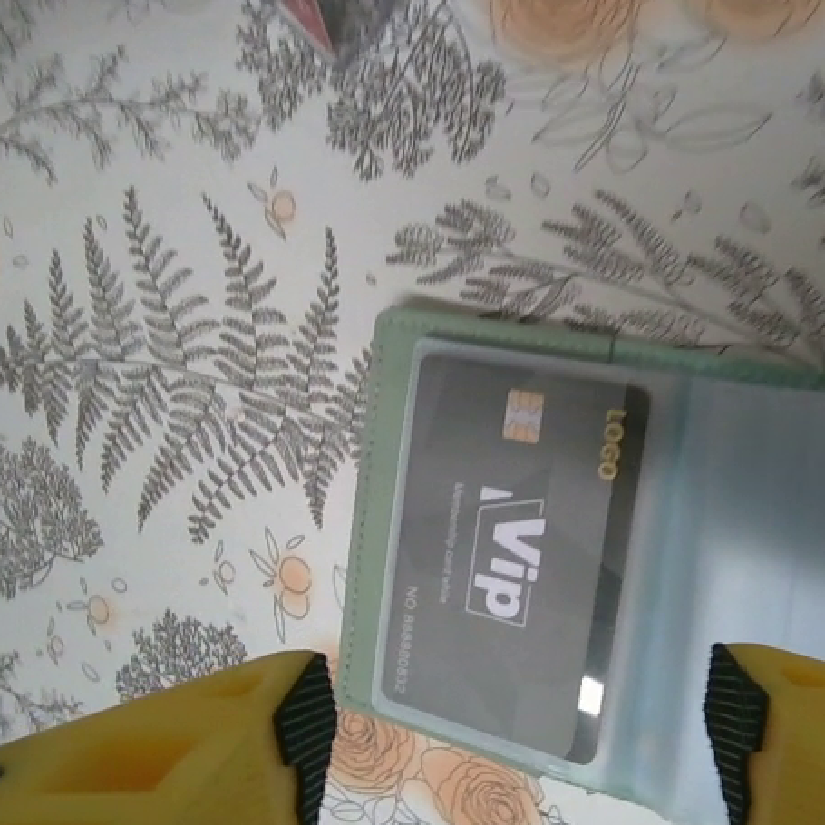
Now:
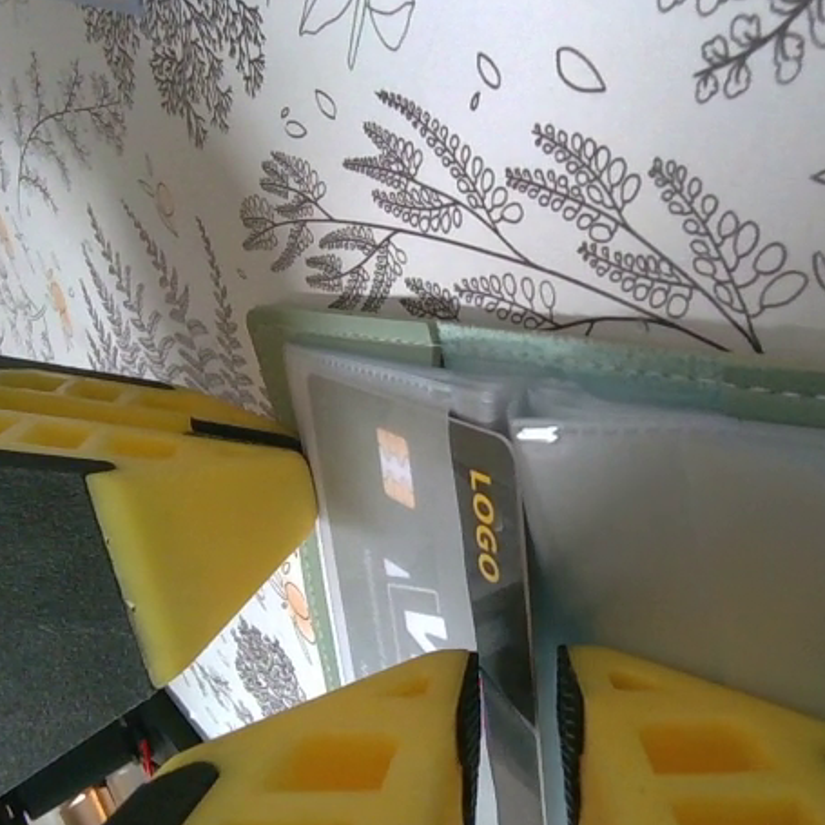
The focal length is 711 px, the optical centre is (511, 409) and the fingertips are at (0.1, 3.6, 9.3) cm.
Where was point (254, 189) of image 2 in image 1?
[425, 221]
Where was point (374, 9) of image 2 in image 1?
[611, 147]
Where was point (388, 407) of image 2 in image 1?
[531, 375]
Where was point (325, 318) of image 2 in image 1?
[480, 322]
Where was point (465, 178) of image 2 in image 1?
[653, 254]
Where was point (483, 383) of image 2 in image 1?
[648, 372]
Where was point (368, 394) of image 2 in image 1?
[511, 367]
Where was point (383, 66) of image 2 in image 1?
[606, 178]
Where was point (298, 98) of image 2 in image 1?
[510, 175]
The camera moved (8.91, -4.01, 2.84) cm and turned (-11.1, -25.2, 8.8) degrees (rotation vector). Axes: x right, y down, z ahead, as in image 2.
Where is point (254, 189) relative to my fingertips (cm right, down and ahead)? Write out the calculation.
Same point in image 1: (425, 221)
Lens distortion: small
Corrected for the turn = (425, 221) rotated by (11.1, 25.2, -8.8) degrees = (708, 43)
Shift in x = 708 − 254 = 454 px
Pixels from centre = 708 − 511 = 197 px
Depth = (focal length × move right − pixels from centre × move ahead) / shift = (711 × 8.91 − 197 × 2.84) / 454 = (6335.01 − 559.48) / 454 = 5775.53 / 454 = 12.7 cm
Right of the camera = (x − centre x) × depth / focal length = (254 − 511) × 12.7 / 711 = -4.6 cm
Down from the camera = (y − centre y) × depth / focal length = (189 − 409) × 12.7 / 711 = -3.9 cm
Offset = (right, down, depth) − fingertips = (-4.6, -3.9, 12.7) − (0.1, 3.6, 9.3) = (-4.7, -7.5, 3.4) cm
Is that point where the fingertips would close? no
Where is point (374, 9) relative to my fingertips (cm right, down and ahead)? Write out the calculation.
Same point in image 1: (611, 147)
Lens distortion: small
Corrected for the turn = (611, 147) rotated by (11.1, 25.2, -8.8) degrees = (939, -137)
Shift in x = 939 − 374 = 565 px
Pixels from centre = 939 − 511 = 428 px
Depth = (focal length × move right − pixels from centre × move ahead) / shift = (711 × 8.91 − 428 × 2.84) / 565 = (6335.01 − 1215.52) / 565 = 5119.49 / 565 = 9.1 cm
Right of the camera = (x − centre x) × depth / focal length = (374 − 511) × 9.1 / 711 = -1.8 cm
Down from the camera = (y − centre y) × depth / focal length = (9 − 409) × 9.1 / 711 = -5.1 cm
Offset = (right, down, depth) − fingertips = (-1.8, -5.1, 9.1) − (0.1, 3.6, 9.3) = (-1.9, -8.7, -0.2) cm
Is that point where the fingertips would close? no
